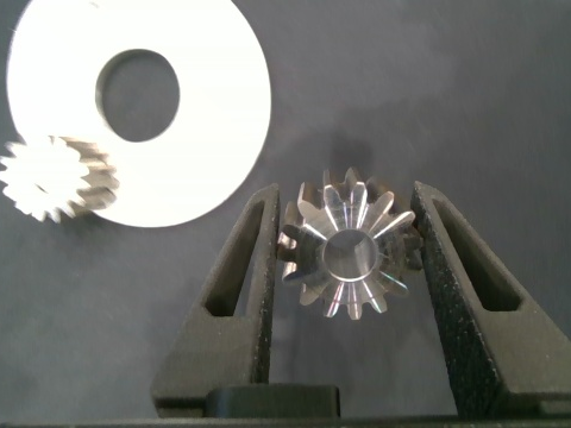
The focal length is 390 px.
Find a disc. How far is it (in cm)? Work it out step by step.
Pixel: (212, 107)
Opposite edges: (11, 113), (270, 113)
Span in pixels = 270 − 11 = 259 px
Physical span ≈ 14.1 cm
Distance from the camera = focal length × physical span / span in pixels = 390 × 14.1 / 259 = 21.2 cm
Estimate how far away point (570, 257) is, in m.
0.21
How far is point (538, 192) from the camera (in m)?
0.21
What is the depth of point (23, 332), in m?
0.23
